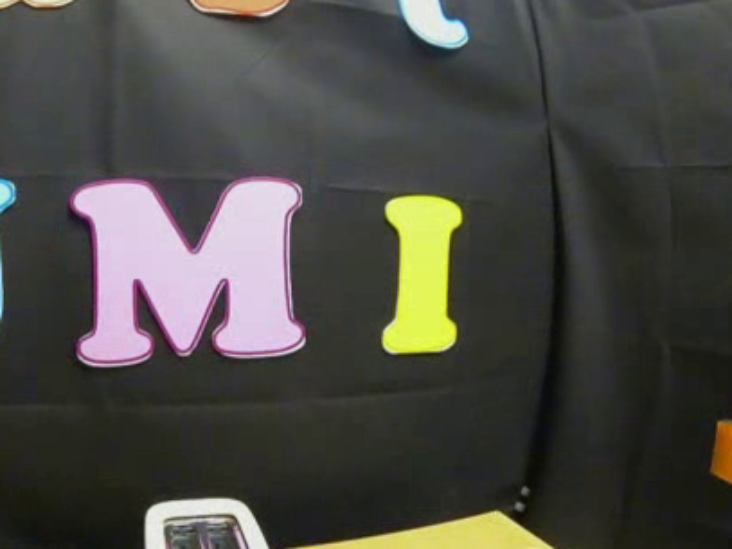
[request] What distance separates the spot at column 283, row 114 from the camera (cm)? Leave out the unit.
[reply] 94.1
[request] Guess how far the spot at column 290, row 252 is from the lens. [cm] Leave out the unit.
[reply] 93.6
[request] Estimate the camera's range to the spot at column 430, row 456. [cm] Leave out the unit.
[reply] 106.7
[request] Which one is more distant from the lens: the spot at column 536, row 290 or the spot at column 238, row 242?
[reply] spot at column 536, row 290
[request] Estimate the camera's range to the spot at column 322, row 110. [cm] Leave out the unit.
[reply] 97.7
